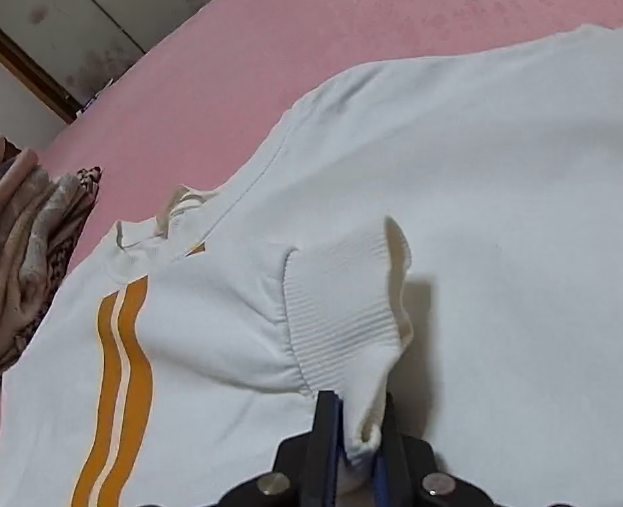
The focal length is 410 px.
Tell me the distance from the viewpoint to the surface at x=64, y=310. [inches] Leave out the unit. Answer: 11.6
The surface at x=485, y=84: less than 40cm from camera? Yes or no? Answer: yes
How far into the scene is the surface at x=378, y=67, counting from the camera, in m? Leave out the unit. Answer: 0.208
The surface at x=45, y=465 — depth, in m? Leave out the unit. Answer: 0.201
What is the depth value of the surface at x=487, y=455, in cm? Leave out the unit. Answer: 8.7
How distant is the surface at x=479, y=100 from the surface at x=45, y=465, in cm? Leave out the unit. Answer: 32.4
